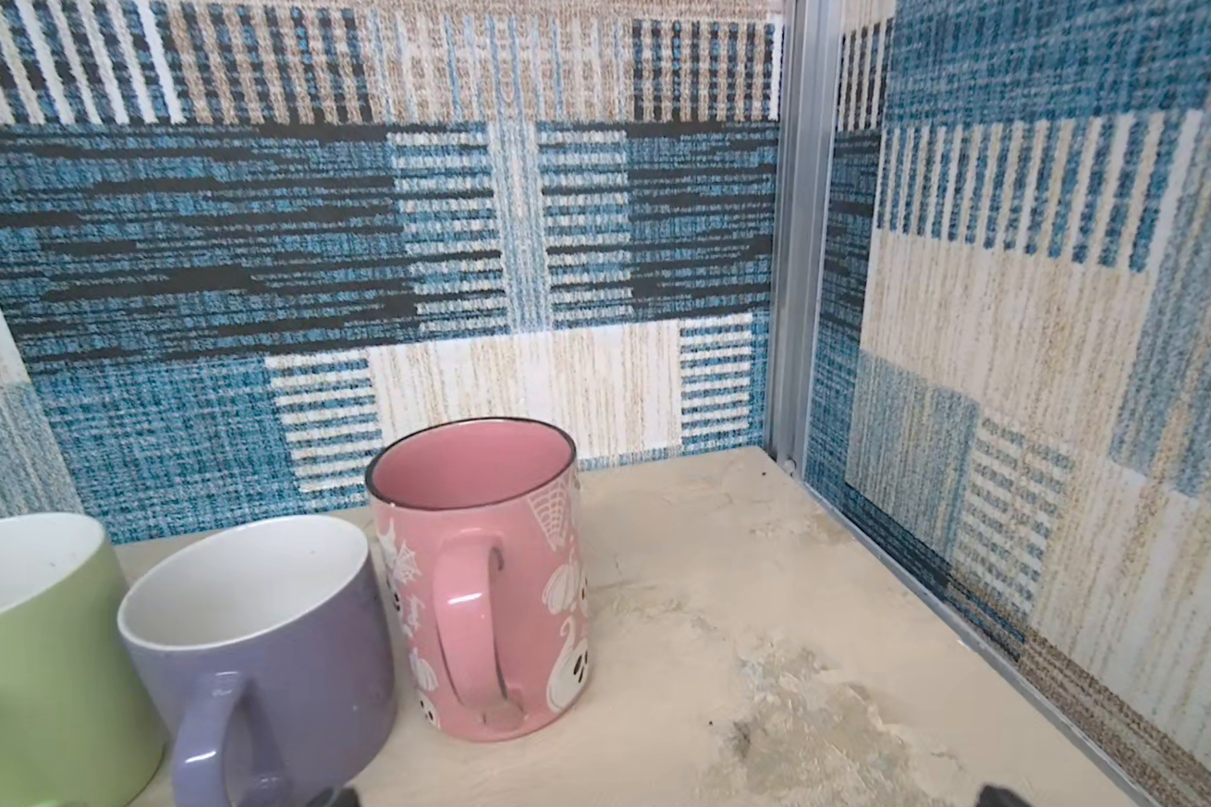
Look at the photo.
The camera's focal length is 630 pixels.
Prompt: Give me the depth of the pink mug at (x=477, y=482).
Response: Close to 0.306 meters.

Prompt: need width of the pink mug at (x=477, y=482)
Response: 0.075 meters wide.

Prompt: distance camera the purple mug at (x=249, y=726)
Response: About 0.221 meters from the camera.

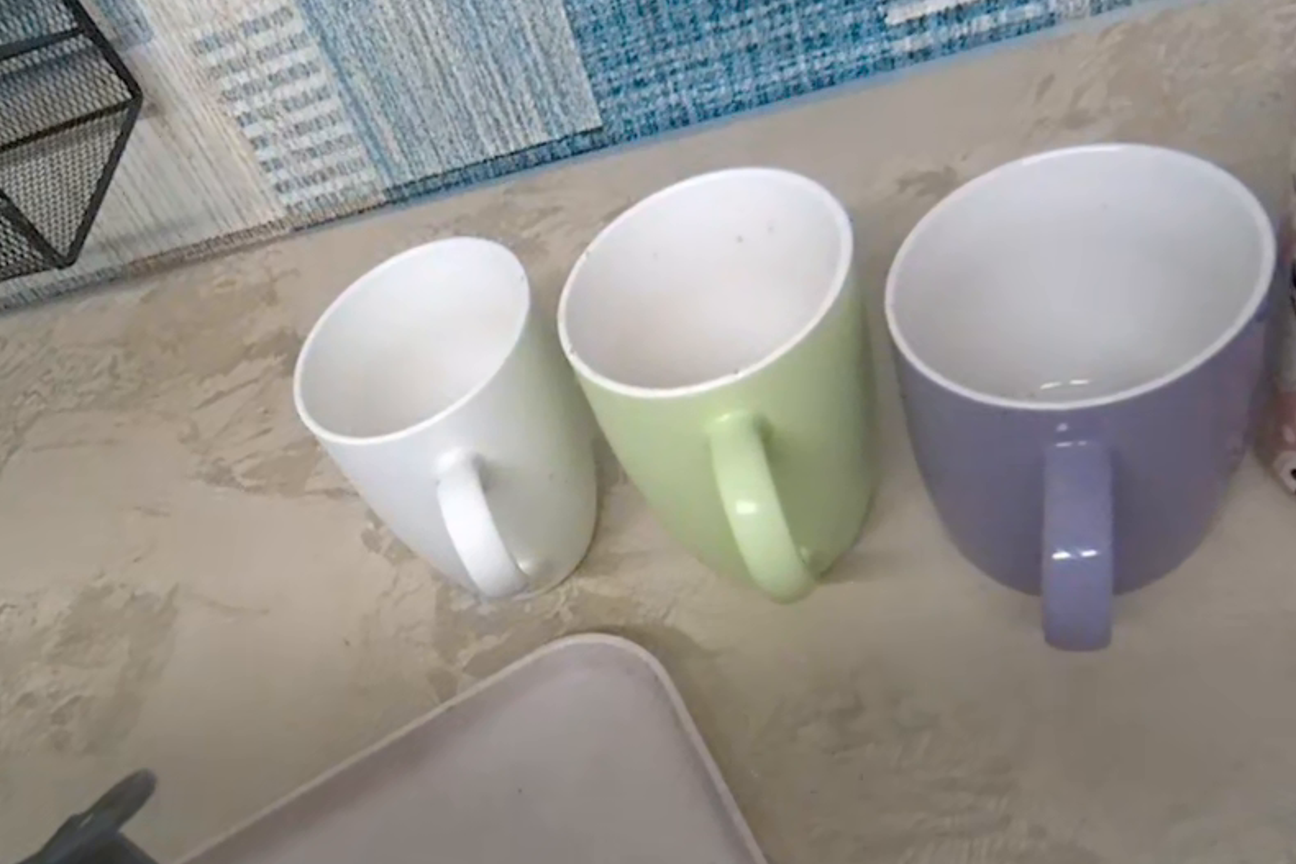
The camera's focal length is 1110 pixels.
Prompt: Give me the depth of the tray.
Response: Close to 0.338 meters.

Prompt: need width of the green mug at (x=706, y=300)
Response: 0.073 meters wide.

Prompt: distance camera the white mug at (x=443, y=477)
Response: About 0.322 meters from the camera.

